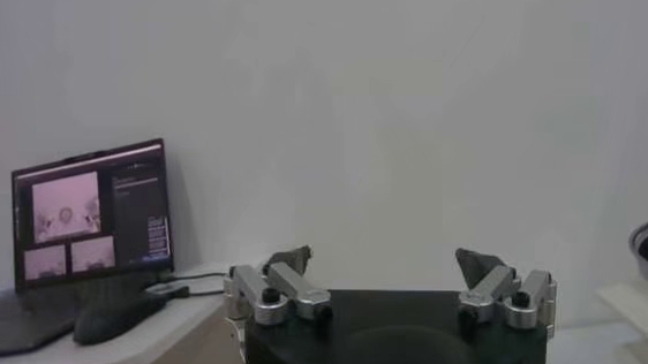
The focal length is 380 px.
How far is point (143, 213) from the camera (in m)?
0.685
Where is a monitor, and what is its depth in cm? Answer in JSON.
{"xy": [90, 201], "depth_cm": 70.4}
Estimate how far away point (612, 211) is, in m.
0.619
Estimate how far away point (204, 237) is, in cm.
71.5
